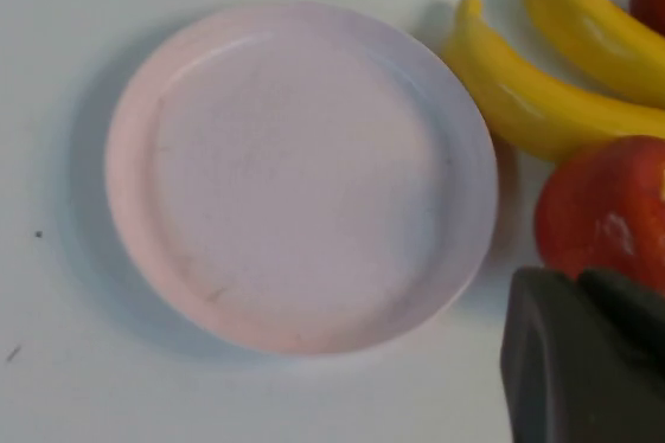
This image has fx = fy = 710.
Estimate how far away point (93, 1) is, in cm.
37.5
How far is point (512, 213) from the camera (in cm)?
35.2
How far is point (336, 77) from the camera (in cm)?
37.1
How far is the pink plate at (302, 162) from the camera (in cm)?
33.9
